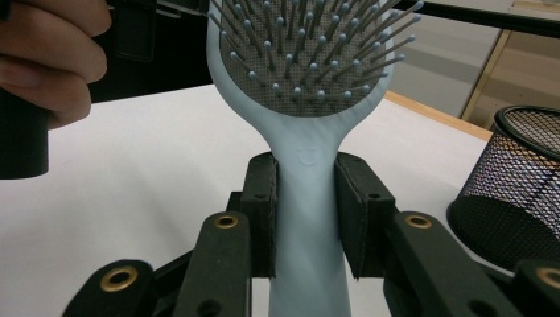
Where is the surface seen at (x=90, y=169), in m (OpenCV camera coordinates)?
(-0.180, 0.011, 0.272)

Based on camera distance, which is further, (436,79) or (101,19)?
(436,79)

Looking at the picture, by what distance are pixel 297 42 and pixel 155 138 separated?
0.280 m

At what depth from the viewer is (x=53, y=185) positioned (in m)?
0.251

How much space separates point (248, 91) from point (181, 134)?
264 mm

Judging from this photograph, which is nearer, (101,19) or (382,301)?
(101,19)

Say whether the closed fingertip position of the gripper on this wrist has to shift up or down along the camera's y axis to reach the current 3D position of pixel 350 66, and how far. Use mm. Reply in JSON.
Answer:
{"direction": "up", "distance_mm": 35}

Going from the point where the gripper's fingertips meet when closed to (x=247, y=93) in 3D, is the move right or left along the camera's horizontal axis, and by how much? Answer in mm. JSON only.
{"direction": "left", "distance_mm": 19}

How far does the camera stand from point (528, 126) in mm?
227

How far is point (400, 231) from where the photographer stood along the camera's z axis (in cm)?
6.5

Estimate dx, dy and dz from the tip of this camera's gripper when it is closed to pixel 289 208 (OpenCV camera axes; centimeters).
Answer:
(-0.6, 0.9, -2.3)

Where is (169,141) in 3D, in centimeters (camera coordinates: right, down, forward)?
(-12.4, -1.8, 32.3)

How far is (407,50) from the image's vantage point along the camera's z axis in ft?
4.699

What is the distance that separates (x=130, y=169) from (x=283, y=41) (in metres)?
0.241

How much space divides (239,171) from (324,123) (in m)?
0.203

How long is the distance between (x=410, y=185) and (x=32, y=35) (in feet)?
0.988

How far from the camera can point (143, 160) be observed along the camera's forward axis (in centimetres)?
29.1

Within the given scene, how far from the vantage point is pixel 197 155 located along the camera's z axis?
305mm

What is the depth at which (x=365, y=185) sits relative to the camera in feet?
0.259

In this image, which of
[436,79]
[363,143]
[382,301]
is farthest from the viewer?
[436,79]

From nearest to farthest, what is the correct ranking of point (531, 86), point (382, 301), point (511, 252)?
point (382, 301)
point (511, 252)
point (531, 86)

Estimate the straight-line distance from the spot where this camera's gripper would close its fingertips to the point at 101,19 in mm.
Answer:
117

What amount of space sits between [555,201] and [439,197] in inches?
4.03

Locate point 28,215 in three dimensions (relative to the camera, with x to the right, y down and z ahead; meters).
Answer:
(-0.195, 0.045, 0.221)

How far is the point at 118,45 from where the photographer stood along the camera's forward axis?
0.506 ft

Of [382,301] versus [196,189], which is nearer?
[382,301]

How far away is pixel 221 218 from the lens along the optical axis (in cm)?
7.0
